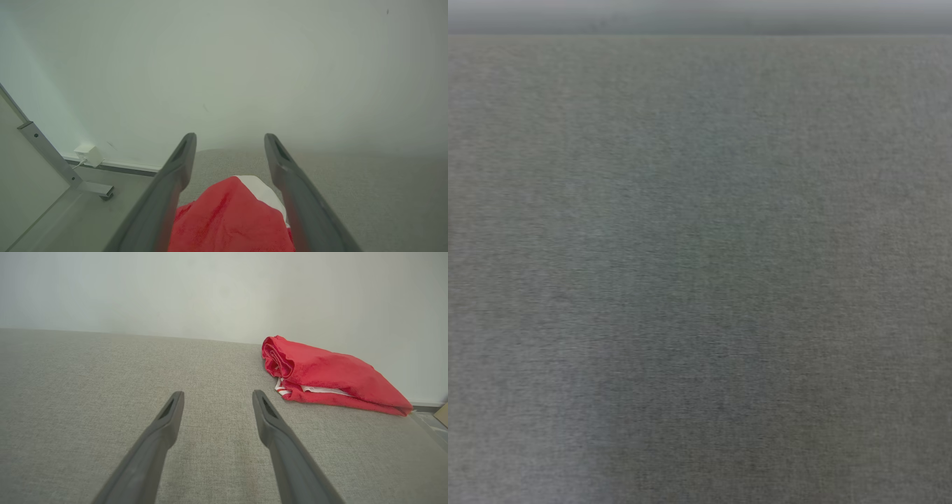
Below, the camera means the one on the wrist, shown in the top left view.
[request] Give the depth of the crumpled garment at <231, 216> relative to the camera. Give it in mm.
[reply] about 206 millimeters
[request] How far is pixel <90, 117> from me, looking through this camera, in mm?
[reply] about 600 millimeters
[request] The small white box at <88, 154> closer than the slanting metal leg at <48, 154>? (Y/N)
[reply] N
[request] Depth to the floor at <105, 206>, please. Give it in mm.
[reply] about 624 millimeters
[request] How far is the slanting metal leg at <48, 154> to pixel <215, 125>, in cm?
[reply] about 63.6 centimeters
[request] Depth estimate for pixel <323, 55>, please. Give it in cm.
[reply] about 35.4 centimeters
